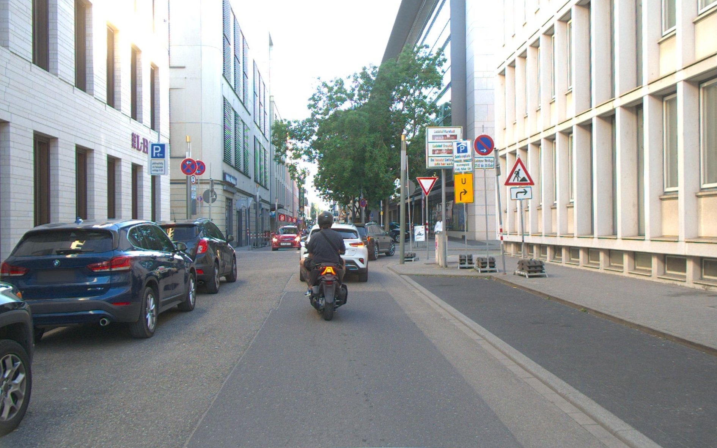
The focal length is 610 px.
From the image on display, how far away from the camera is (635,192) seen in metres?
14.5

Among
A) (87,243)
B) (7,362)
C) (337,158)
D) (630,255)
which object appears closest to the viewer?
(7,362)

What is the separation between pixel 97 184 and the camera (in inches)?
715

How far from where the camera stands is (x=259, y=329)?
898 centimetres

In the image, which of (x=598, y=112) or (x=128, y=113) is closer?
(x=598, y=112)

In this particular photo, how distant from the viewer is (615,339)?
7.86 meters

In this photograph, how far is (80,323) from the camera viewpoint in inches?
302

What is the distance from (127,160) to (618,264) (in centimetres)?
1577

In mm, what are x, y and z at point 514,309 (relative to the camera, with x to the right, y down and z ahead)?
(2778, 1442, 10853)

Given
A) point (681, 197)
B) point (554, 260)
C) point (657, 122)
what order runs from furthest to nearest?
point (554, 260) → point (657, 122) → point (681, 197)

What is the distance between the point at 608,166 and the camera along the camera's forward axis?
15793mm

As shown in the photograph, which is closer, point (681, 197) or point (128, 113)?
point (681, 197)

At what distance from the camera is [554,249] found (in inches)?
775

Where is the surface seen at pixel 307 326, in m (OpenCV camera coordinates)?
(-0.78, 1.47, 9.24)

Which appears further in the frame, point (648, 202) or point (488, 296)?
point (648, 202)

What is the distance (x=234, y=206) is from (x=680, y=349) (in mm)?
39500

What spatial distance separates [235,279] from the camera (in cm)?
1632

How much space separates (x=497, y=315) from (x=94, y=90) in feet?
45.4

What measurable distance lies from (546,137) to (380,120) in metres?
19.9

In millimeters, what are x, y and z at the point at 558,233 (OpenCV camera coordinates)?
(6097, 285, 18557)

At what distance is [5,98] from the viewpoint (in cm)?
1300

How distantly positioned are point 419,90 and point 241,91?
59.8ft

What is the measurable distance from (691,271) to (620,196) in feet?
9.74
